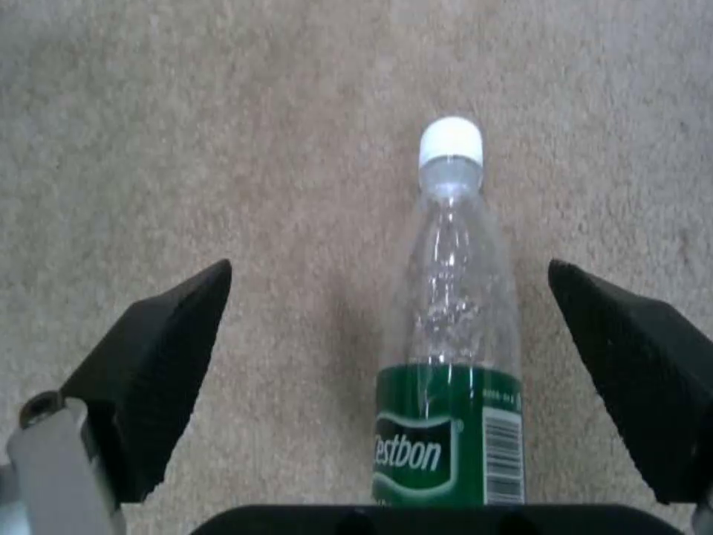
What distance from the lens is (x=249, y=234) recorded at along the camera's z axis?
0.197 m

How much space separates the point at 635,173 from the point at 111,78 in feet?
1.019

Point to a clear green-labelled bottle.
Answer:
[454,328]

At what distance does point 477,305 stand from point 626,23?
0.603 ft

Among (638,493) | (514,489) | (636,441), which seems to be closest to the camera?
(636,441)

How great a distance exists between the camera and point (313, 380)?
0.593 feet

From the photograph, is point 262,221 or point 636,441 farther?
point 262,221

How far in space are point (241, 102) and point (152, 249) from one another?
81 millimetres

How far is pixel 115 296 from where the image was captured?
0.193 meters

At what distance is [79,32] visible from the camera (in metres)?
0.230

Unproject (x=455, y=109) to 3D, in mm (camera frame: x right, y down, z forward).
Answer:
(57, -68, 208)

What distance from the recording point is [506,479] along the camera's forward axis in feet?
0.391

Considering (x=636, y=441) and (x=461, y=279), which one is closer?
(x=636, y=441)

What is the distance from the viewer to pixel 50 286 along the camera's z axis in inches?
7.70

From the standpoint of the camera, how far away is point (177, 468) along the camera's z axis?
0.174m

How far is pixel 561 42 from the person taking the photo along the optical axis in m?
0.213

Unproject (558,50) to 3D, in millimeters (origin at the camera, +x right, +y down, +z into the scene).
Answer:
(120, -97, 213)
